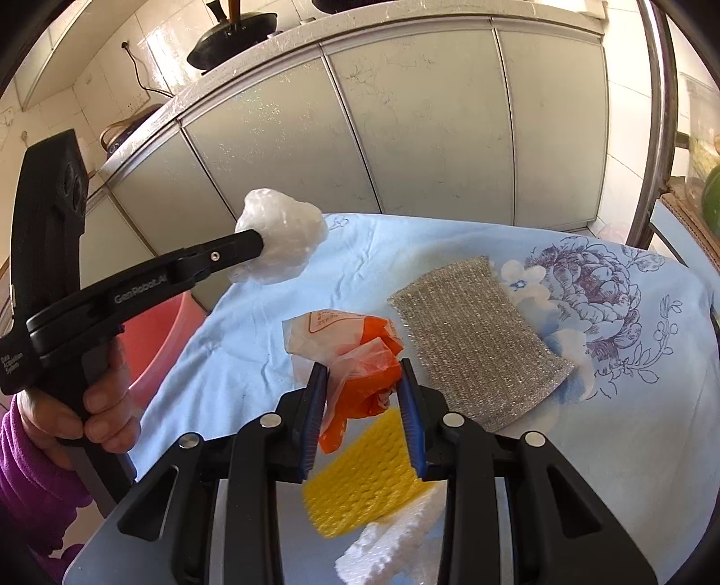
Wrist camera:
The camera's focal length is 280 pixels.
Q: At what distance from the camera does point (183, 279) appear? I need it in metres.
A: Point (183, 279) sits about 0.105 meters away.
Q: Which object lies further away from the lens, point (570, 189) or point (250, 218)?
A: I think point (570, 189).
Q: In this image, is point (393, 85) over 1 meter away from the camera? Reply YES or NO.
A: NO.
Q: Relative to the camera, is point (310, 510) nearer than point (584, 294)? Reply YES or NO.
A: YES.
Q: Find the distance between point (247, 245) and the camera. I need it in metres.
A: Roughly 0.158 meters from the viewpoint.
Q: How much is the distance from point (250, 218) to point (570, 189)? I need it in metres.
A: They're about 0.921 meters apart.
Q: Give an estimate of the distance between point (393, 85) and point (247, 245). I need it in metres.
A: Somewhere around 0.556 meters.
